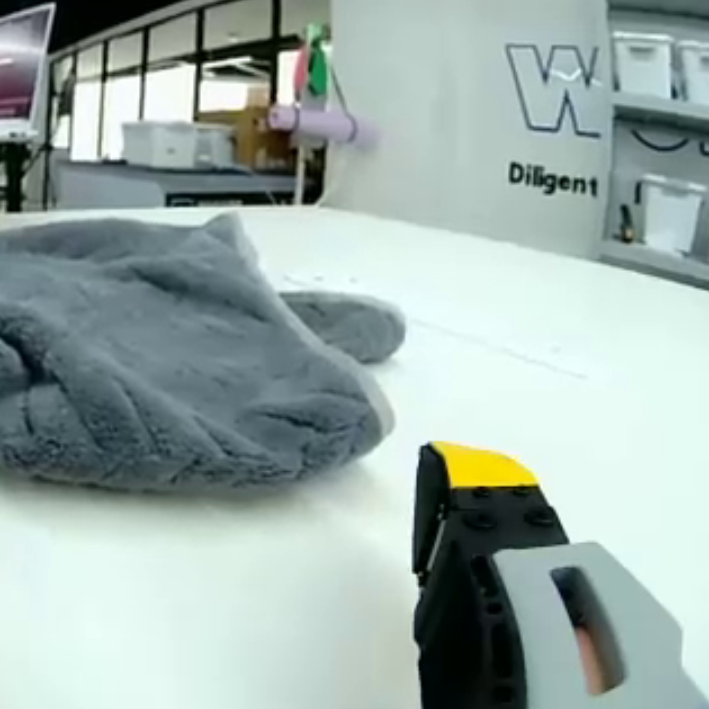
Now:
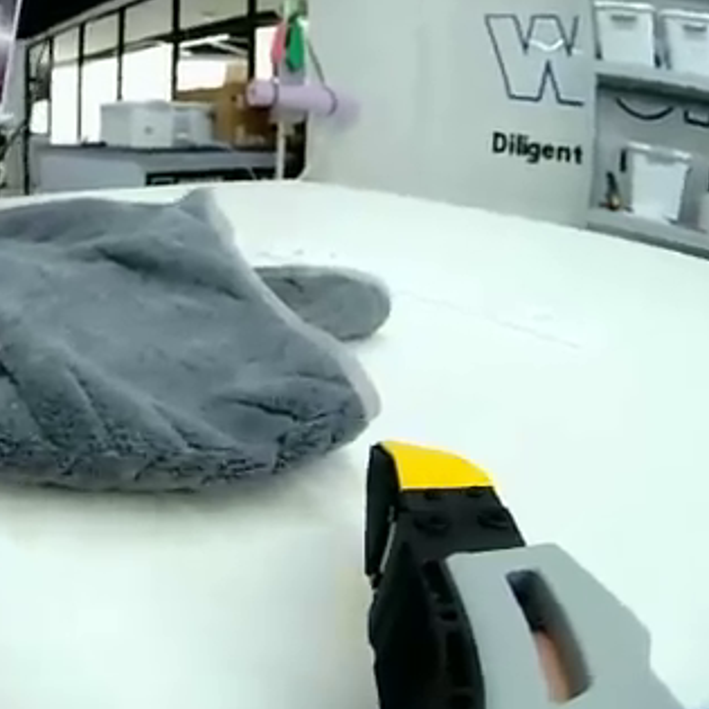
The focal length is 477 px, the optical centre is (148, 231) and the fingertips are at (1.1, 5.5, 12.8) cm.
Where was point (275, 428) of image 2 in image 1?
[300, 439]
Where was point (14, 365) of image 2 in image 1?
[64, 374]
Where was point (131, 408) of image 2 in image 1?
[170, 418]
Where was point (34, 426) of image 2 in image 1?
[83, 430]
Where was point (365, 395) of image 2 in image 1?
[381, 411]
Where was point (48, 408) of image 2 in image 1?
[96, 414]
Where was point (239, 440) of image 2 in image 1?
[268, 448]
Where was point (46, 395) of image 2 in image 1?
[94, 402]
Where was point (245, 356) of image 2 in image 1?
[272, 374]
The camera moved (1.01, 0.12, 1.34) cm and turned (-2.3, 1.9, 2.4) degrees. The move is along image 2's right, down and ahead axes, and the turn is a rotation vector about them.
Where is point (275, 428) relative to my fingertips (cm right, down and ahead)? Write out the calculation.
Same point in image 1: (300, 439)
Lens distortion: too large to triangulate
Estimated depth ≈ 14.0 cm
Right of the camera ≈ 4.1 cm
Down from the camera ≈ 6.3 cm
From the fingertips = (right, down, depth) - fingertips = (4.1, 6.3, 14.0) - (1.1, 5.5, 12.8) = (3.0, 0.8, 1.2) cm
Between the fingers? maybe
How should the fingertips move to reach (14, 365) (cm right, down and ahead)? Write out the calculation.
Same point in image 1: (64, 374)
Lens distortion: too large to triangulate
Estimated depth ≈ 14.0 cm
Right of the camera ≈ -4.2 cm
Down from the camera ≈ 4.2 cm
From the fingertips = (right, down, depth) - fingertips = (-4.2, 4.2, 14.0) - (1.1, 5.5, 12.8) = (-5.3, -1.3, 1.2) cm
Between the fingers? no
